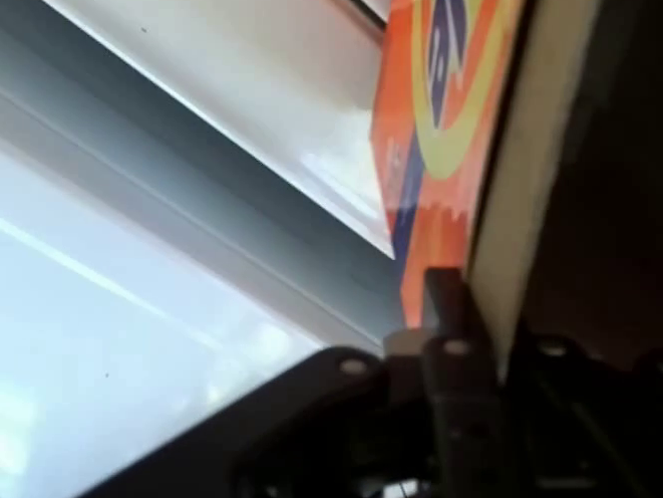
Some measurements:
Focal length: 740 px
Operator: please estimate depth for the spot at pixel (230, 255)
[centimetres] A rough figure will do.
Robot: 42 centimetres
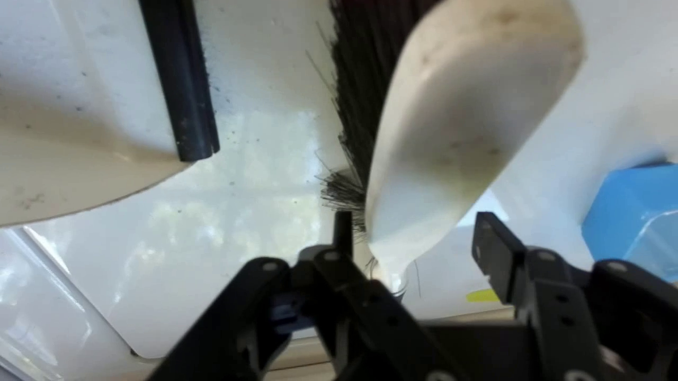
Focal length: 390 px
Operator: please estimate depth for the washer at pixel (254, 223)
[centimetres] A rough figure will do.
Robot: 23 centimetres
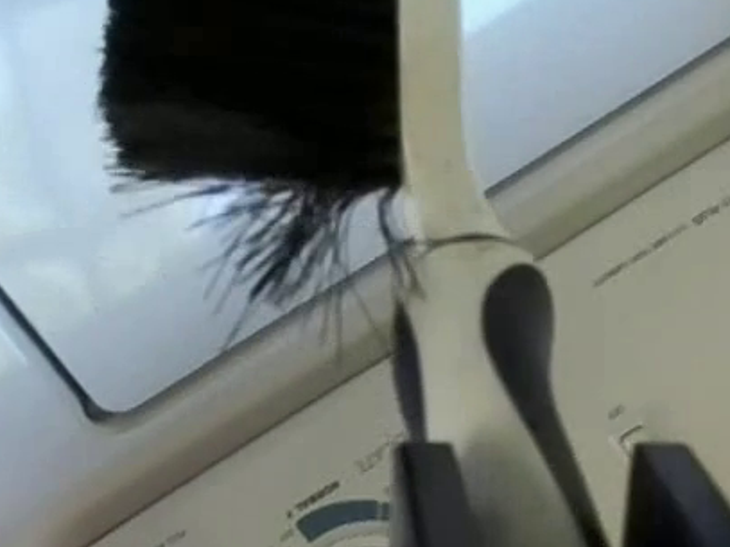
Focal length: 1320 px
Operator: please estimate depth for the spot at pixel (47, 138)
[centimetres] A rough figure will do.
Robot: 42 centimetres
